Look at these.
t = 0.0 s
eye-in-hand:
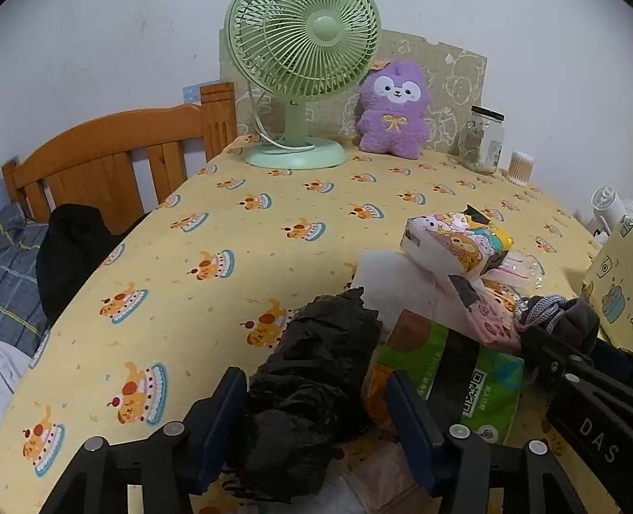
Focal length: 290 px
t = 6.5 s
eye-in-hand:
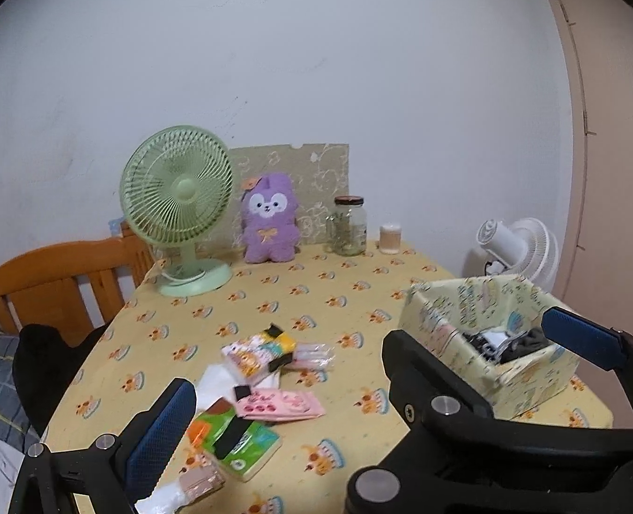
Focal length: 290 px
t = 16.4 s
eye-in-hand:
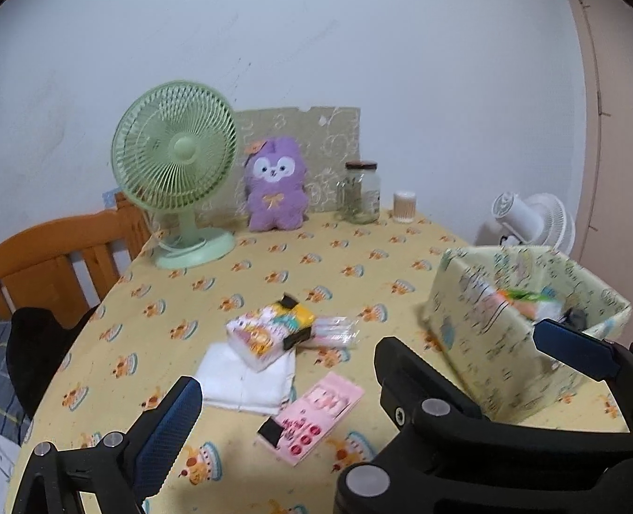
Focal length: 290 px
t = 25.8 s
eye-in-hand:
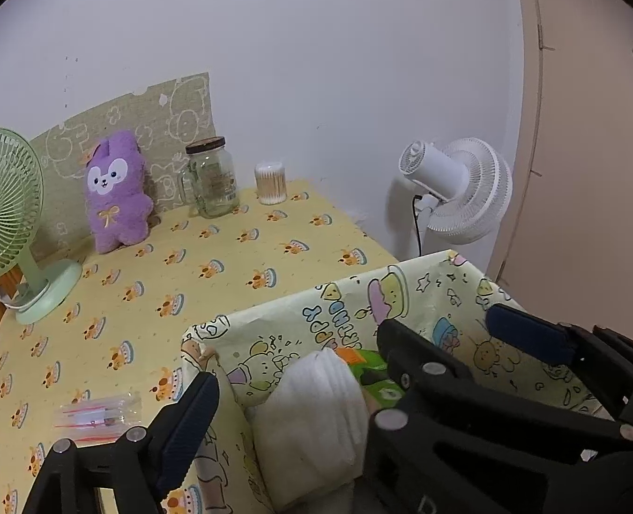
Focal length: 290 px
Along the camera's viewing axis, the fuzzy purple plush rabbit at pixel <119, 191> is 0.415 metres out.
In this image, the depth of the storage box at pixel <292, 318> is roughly 0.161 metres.
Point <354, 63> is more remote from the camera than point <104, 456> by 0.515 metres.
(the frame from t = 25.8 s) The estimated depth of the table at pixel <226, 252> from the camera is 0.397 metres.
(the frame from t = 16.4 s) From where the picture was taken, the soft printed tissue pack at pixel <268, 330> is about 0.241 metres away.
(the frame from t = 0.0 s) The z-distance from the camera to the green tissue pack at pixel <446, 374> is 0.111 metres.
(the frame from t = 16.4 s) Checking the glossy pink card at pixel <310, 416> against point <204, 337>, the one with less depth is the glossy pink card at pixel <310, 416>.
